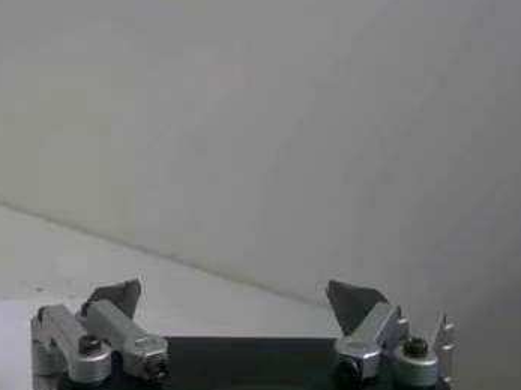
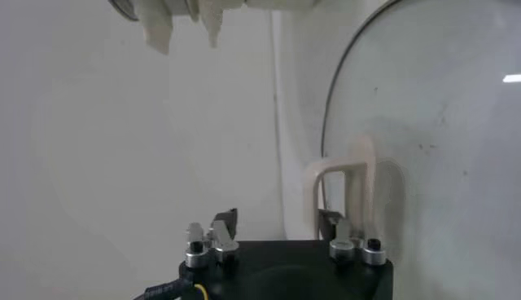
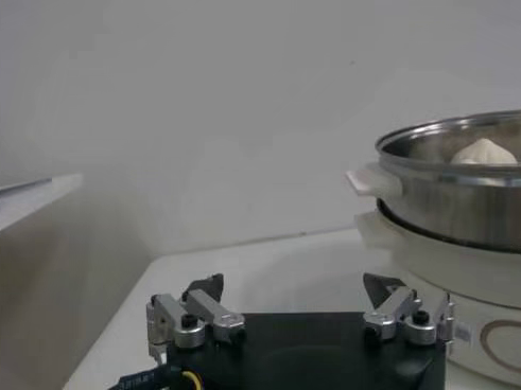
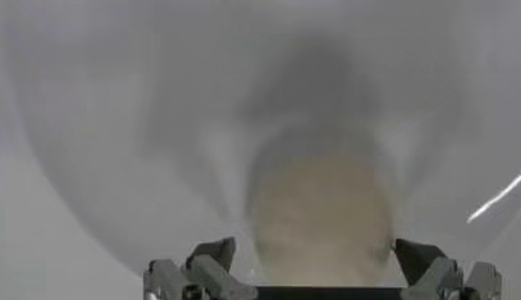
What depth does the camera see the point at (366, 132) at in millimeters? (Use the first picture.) Around 520 mm
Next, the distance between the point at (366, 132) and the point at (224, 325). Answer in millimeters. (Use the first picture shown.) Around 242 mm
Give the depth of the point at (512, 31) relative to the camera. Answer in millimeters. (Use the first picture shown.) Around 486 mm
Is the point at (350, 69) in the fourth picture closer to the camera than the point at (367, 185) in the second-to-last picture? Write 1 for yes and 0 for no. 1
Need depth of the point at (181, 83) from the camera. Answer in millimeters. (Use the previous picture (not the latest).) Around 642 mm
